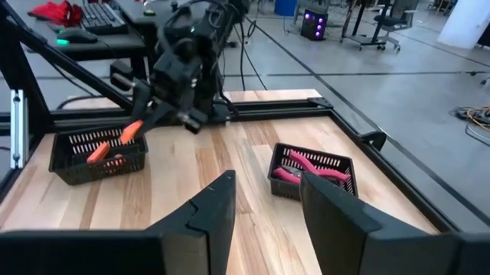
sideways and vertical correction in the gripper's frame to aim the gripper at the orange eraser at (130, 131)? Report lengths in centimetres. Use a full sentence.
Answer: The in-plane displacement from the gripper axis to the orange eraser at (130, 131) amounts to 19.3 cm to the left and 7.0 cm down.
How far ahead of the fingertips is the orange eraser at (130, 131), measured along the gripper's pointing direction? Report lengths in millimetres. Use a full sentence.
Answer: The along-axis distance from the fingertips to the orange eraser at (130, 131) works out to 275 mm.
